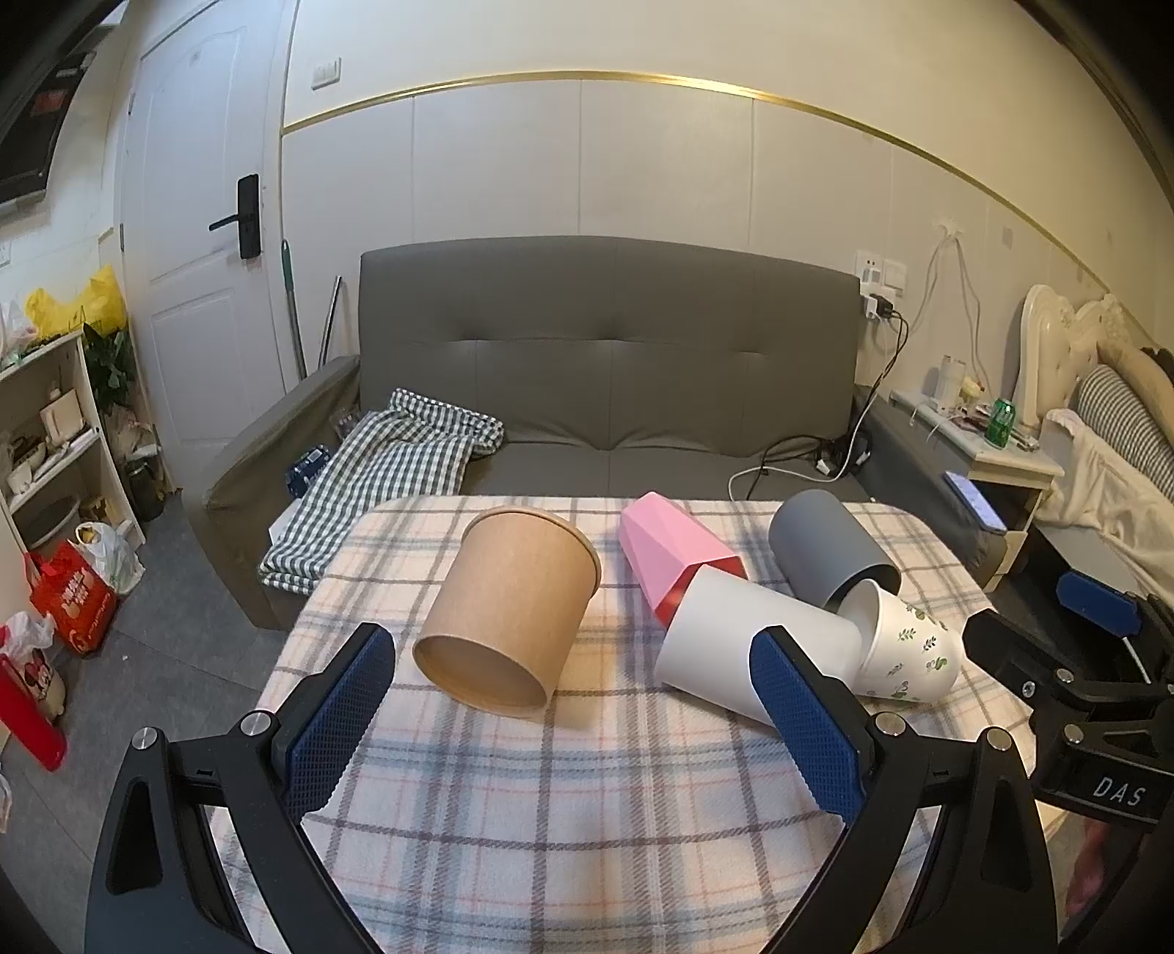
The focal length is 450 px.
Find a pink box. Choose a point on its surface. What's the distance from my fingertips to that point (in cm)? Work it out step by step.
Where the fingertips would meet: at (568, 620), depth ≈ 13.1 cm
Pink box: at (666, 544), depth ≈ 27.2 cm
Forward = object depth - fingertip depth = 27.2 - 13.1 = 14.1 cm
Right of the fingertips ≈ 6.0 cm
Down from the fingertips ≈ -0.9 cm
Total distance = sqrt(forward^2 + right^2 + down^2) = sqrt(14.1^2 + 6.0^2 + (-0.9)^2) = 15.3 cm
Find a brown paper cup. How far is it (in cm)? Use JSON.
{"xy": [499, 630], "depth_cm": 19.3}
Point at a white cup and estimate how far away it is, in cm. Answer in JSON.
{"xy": [915, 654], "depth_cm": 18.9}
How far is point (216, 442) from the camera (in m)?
1.224
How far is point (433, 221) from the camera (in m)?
0.872
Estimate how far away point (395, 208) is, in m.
0.849
